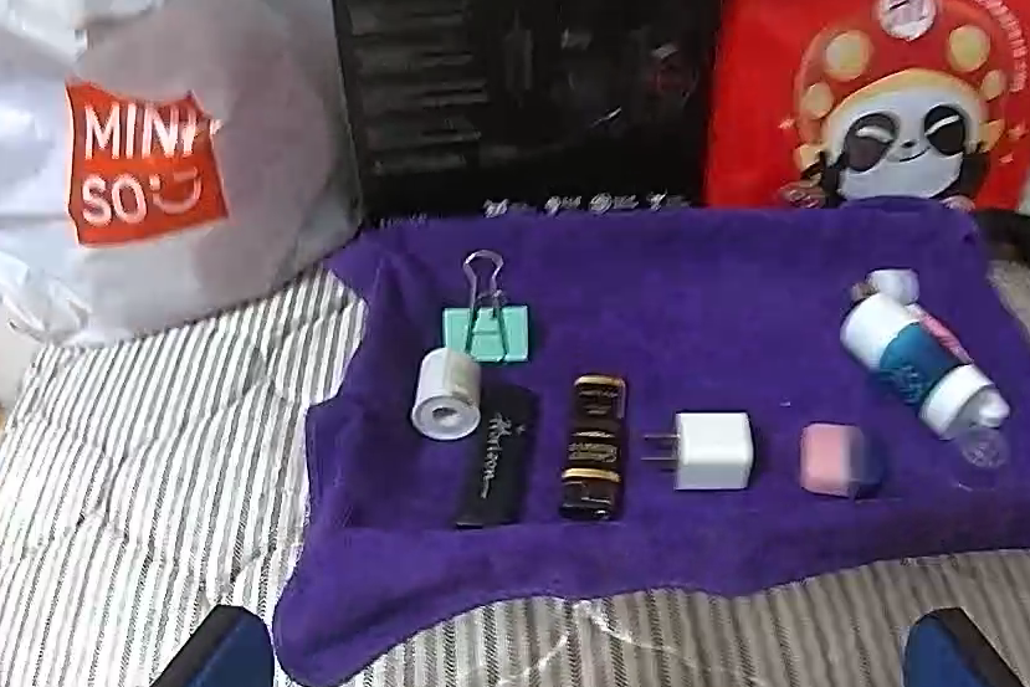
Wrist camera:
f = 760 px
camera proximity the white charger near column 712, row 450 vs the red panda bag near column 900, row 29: white charger
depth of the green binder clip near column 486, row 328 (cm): 37
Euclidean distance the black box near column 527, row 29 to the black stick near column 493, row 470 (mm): 232
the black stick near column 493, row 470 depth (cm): 32
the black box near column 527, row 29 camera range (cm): 37
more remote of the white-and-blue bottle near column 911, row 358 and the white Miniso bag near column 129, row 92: white-and-blue bottle
